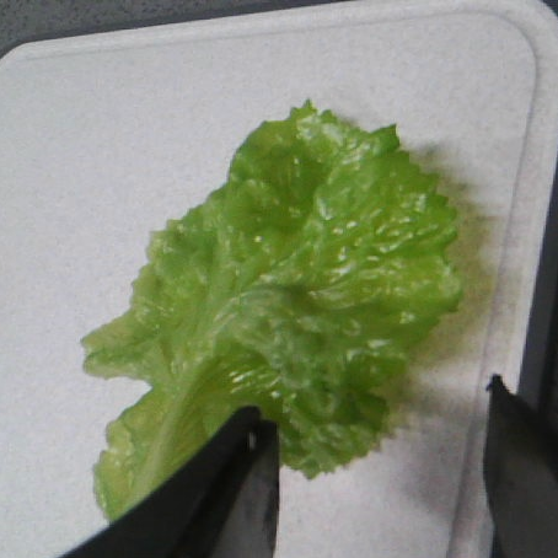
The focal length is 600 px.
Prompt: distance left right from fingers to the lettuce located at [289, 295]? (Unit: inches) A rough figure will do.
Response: 1 inch left.

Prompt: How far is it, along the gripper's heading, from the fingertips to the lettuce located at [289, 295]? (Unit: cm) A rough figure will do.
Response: Approximately 5 centimeters.

